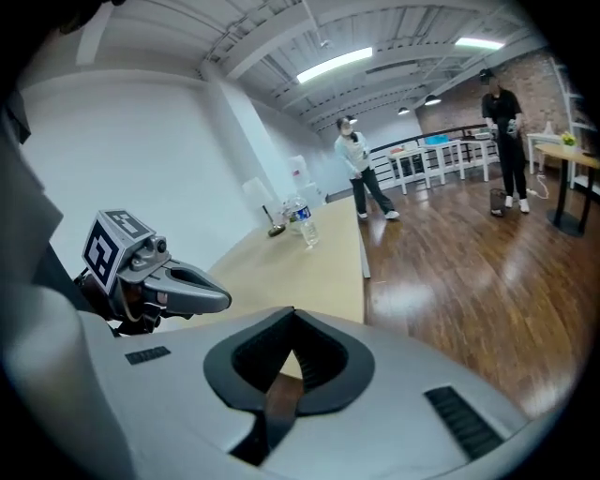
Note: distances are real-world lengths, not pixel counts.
[request] Work out how far the point at (202,197) is from the point at (403,317).
[reply] 1.72 m
[request] Camera-to-point at (278,203) range?
[reply] 1.51 m
[request] Depth estimate for the point at (299,112), please.
[reply] 3.70 m
[request] depth of the point at (403,317)
[reply] 0.72 m
